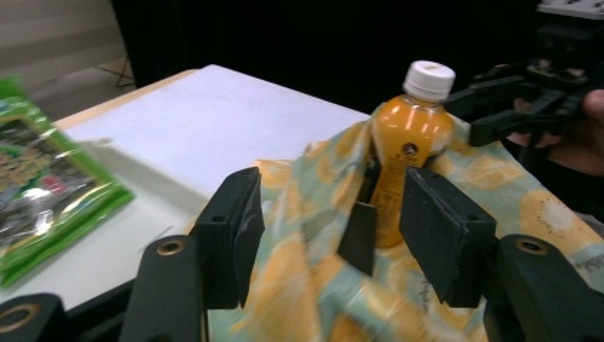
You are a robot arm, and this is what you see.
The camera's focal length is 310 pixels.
[request] closest to cam between the surface at [440, 103] and the surface at [302, 111]? Use a full sentence.
[reply] Looking at the surface at [440, 103] and the surface at [302, 111], the camera sits closer to the surface at [440, 103].
[request] Between the surface at [302, 111] and the surface at [241, 275], what's the distance? Use a full sentence.
[reply] Measured point to point, the surface at [302, 111] and the surface at [241, 275] are 439 mm apart.
[request] How far is the surface at [279, 178] to the surface at [151, 224]? Use a full sentence.
[reply] Taking depth into account, the surface at [279, 178] and the surface at [151, 224] are 126 mm apart.
[request] What's the spatial distance between the surface at [440, 103] and the surface at [33, 168]? Use a full sentence.
[reply] Taking depth into account, the surface at [440, 103] and the surface at [33, 168] are 336 mm apart.
[request] Determine the additional camera distance of the surface at [279, 178] over the surface at [241, 275]. Use a full sentence.
[reply] How much farther the surface at [279, 178] is than the surface at [241, 275] from the camera: 223 mm.
[request] Distance of the surface at [33, 168] from the lens? Use a full sentence.
[reply] The image puts the surface at [33, 168] at a depth of 261 mm.
[request] Please tell me the depth of the surface at [130, 251] as seen from the camera. Use a full sentence.
[reply] Along the camera's viewing axis, the surface at [130, 251] is 261 mm out.
[request] From the camera's point of view, is the surface at [151, 224] more than 700 mm away? Yes or no?
[reply] No.
